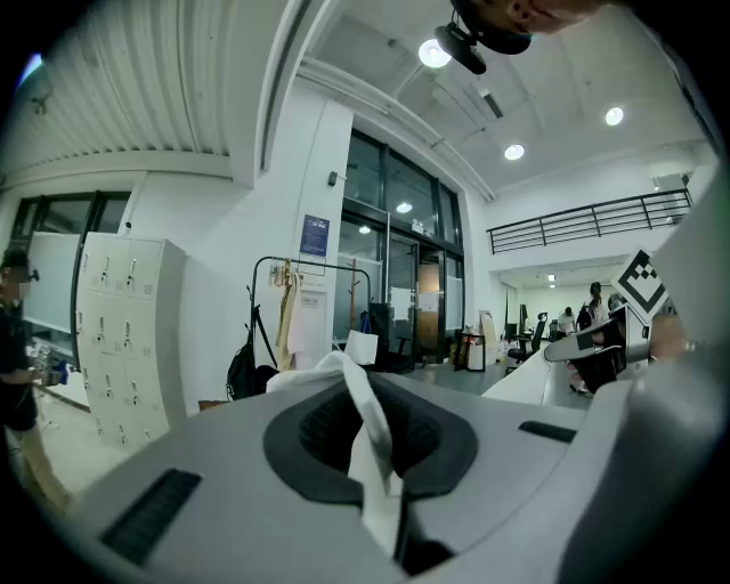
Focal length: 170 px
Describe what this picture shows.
A wide-angle view from a gripper with a strip of white material in front of it, in a tall white room with lockers, a clothes rack, big windows and a few people.
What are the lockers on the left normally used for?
They are used to store personal belongings securely.
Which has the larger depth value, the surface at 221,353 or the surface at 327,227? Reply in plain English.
The surface at 327,227 sits farther back.
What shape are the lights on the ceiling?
Round
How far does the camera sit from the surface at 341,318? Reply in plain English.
It's about 239cm away.
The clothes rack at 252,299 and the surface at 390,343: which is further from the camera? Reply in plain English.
The surface at 390,343 is further.
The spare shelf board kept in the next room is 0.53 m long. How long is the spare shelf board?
0.53 m
